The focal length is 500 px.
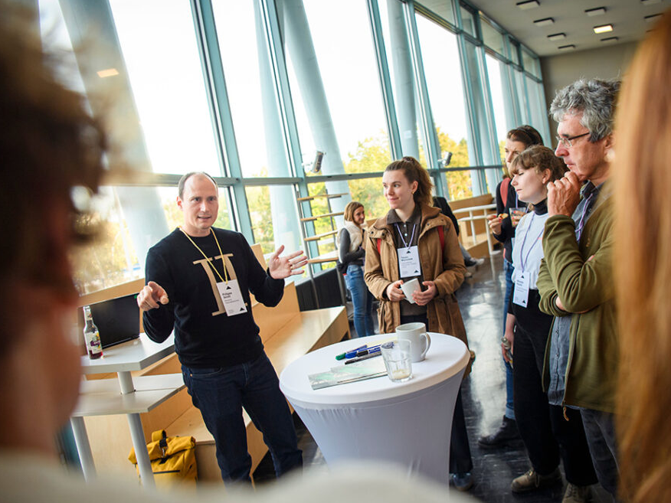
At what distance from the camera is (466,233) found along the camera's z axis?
11216 mm

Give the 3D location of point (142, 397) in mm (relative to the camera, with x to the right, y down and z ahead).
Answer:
(-879, 667, 2297)

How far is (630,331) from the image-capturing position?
0.58 meters

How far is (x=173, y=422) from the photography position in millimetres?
3061

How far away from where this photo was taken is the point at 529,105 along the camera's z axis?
17912mm

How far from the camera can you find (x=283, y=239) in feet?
20.5

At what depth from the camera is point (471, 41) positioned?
40.8ft

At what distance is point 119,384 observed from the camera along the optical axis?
252 cm

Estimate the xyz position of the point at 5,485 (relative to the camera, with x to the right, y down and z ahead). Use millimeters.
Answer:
(-194, 139, 301)

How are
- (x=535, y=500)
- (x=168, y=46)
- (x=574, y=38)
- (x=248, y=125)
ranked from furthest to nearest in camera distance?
(x=574, y=38)
(x=248, y=125)
(x=168, y=46)
(x=535, y=500)

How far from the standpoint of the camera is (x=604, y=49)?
19303 millimetres

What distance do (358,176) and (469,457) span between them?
5.69 meters

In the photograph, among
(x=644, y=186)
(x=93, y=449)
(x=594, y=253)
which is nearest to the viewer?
(x=644, y=186)

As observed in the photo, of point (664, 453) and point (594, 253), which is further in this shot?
point (594, 253)

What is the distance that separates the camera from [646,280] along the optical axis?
1.76ft

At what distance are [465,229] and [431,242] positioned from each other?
8.62 m

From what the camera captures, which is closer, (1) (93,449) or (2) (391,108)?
(1) (93,449)

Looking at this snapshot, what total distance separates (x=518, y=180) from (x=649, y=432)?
6.00 ft

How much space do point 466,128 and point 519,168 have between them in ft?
33.6

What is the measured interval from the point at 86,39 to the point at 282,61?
20.2 ft

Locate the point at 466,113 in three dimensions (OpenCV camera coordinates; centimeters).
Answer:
(320, -335, 1192)

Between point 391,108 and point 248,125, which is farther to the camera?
point 391,108

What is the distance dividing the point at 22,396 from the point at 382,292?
231 centimetres
